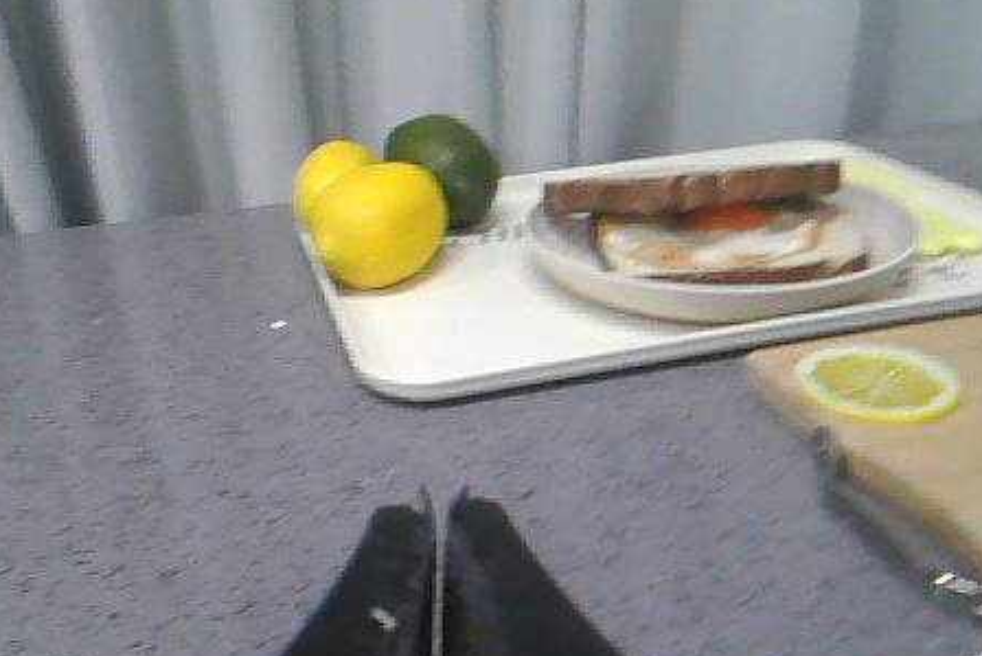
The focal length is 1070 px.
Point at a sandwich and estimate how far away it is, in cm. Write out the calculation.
Position in the image: (750, 222)
Endpoints: (593, 237), (850, 218)
Size in pixels = √((850 − 593)² + (237 − 218)²) = 258 px
Actual size ≈ 13.9 cm
Distance = focal length × actual size / size in pixels = 1070 × 13.9 / 258 = 57.6 cm
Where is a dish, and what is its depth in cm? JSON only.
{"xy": [886, 238], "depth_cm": 55.2}
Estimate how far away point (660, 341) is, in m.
0.471
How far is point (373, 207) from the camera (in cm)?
54.6
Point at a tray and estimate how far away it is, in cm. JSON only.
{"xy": [483, 325], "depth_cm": 52.5}
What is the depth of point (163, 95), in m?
0.715
